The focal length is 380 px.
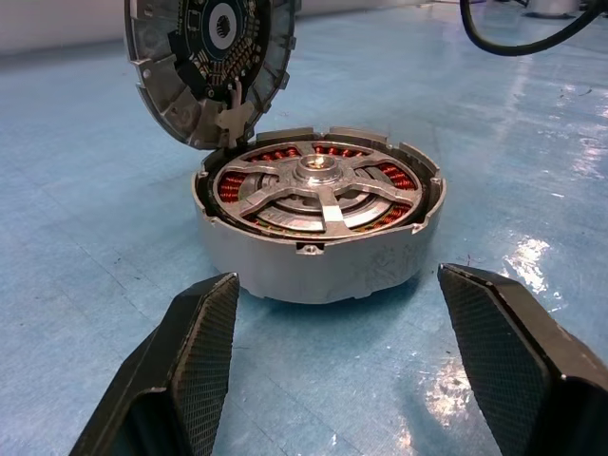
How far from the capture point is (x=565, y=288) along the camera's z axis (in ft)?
0.472

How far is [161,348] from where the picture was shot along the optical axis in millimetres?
68

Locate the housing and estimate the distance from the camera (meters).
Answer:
(318, 249), 0.110 meters

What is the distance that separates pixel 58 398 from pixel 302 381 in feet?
0.229

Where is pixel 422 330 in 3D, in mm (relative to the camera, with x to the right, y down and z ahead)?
(39, 34, 126)

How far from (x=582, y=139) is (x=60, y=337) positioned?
329mm

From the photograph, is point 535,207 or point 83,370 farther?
point 535,207

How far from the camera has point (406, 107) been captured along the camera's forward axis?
1.038ft

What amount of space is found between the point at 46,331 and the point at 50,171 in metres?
0.128

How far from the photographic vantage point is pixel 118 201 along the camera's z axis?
0.187 metres

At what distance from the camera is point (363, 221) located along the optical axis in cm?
12.7

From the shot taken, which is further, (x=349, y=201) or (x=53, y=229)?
(x=53, y=229)

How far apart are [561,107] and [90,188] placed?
14.51 inches

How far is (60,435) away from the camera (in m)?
0.097

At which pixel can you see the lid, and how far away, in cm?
(208, 66), 13.5 cm

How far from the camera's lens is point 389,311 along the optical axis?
0.434 feet

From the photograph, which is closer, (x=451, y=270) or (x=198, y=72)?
(x=451, y=270)

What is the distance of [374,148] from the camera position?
173 mm

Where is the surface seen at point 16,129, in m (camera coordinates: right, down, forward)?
(-0.206, -0.071, 0.264)
